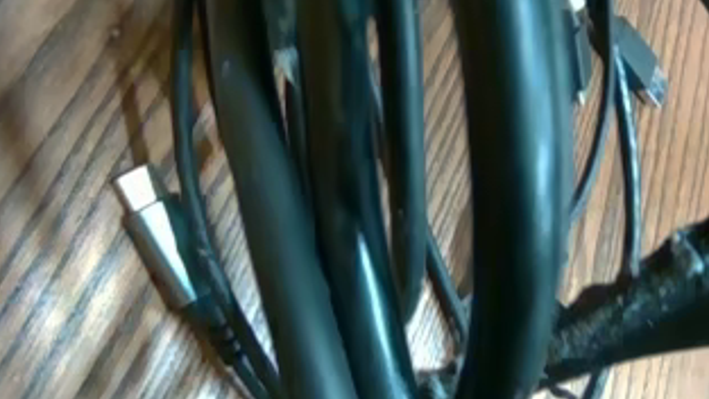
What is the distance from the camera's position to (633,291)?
0.075m

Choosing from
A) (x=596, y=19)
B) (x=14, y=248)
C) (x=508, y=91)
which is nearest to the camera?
(x=508, y=91)

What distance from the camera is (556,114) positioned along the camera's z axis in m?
0.049

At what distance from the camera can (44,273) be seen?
138 mm

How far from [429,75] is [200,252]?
8.3 centimetres

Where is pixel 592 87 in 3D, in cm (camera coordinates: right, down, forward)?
(8.1, -3.8, 24.5)

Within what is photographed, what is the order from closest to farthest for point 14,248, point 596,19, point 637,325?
point 637,325 < point 14,248 < point 596,19

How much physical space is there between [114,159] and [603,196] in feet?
0.538

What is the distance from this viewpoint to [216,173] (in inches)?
6.31

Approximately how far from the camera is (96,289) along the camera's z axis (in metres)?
0.144

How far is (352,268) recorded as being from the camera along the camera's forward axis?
0.068m

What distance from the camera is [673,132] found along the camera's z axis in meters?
0.276

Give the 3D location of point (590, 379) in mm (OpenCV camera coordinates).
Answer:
(76, 58, 230)

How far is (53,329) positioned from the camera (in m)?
0.139

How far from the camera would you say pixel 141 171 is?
14.9cm

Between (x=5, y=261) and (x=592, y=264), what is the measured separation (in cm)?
17.5

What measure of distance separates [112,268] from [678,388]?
0.216 metres

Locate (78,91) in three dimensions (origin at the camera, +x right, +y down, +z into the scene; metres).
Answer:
(-0.052, -0.020, 0.144)

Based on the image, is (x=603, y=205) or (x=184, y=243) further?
(x=603, y=205)

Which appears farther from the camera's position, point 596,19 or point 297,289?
point 596,19

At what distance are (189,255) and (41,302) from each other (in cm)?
2.8

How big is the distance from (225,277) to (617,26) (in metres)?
0.164

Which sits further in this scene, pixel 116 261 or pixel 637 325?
pixel 116 261
